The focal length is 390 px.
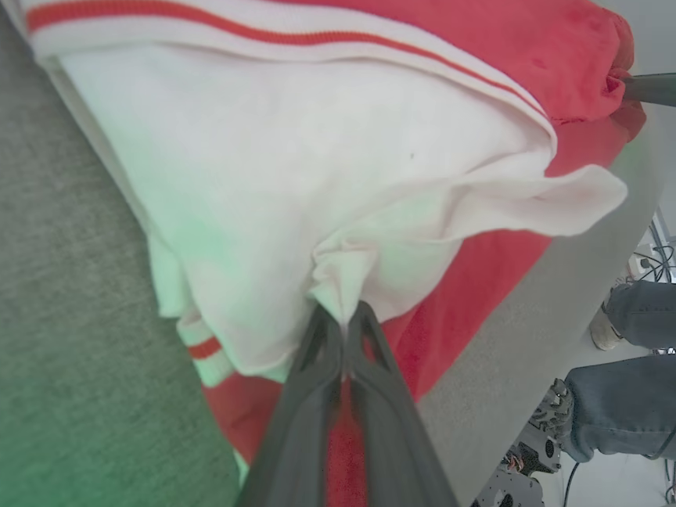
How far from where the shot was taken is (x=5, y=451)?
0.08m

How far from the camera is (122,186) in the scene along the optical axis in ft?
0.30

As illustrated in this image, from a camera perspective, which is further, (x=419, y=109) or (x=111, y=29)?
(x=419, y=109)

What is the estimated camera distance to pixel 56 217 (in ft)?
0.28

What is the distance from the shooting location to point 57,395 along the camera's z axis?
0.270ft

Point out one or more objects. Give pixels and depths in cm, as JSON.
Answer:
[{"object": "white sleeve", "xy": [289, 174], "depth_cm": 10.6}]

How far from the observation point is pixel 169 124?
0.296 ft

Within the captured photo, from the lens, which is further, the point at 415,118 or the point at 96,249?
the point at 415,118

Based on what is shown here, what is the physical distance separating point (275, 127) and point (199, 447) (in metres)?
0.09

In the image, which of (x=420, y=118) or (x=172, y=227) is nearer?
(x=172, y=227)

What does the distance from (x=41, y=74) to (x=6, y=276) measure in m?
0.05

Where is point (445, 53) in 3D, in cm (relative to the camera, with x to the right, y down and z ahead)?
(4.4, -8.2, 15.2)

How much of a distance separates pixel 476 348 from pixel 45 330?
0.16 metres

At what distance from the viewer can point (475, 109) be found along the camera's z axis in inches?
6.50

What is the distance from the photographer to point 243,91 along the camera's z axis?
0.10 m

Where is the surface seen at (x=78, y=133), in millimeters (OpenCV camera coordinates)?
(-61, -29, 91)

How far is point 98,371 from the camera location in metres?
0.09
